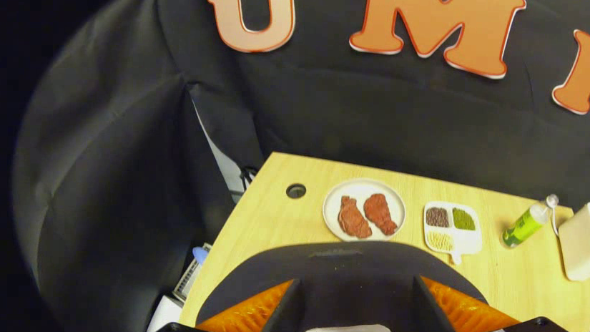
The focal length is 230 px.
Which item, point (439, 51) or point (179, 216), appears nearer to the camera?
point (439, 51)

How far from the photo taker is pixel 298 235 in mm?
528

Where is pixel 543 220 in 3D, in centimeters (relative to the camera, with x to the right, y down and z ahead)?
(53.7, 11.9, 26.2)

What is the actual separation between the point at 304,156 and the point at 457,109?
0.562 m

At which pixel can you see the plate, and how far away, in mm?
(364, 189), 601 mm

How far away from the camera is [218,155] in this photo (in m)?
1.101

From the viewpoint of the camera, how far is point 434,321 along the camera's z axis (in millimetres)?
71

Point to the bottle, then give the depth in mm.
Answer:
(525, 225), 305 mm

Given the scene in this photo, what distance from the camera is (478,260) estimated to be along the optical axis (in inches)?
14.58

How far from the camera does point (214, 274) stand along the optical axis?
461 millimetres

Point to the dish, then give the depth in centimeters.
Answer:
(452,234), 44.1 centimeters

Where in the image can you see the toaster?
(583, 242)

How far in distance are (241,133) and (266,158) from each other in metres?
0.183

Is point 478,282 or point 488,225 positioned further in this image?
point 488,225

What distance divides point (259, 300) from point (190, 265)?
43.14 inches

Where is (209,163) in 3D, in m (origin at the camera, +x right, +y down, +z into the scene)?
(-0.423, -0.023, 1.077)

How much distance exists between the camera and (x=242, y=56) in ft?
2.102

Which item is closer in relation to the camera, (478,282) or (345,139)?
(478,282)

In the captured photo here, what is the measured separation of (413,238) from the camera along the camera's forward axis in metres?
0.465

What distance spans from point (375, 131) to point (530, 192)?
0.609 metres

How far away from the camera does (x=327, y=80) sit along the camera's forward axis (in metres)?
0.578
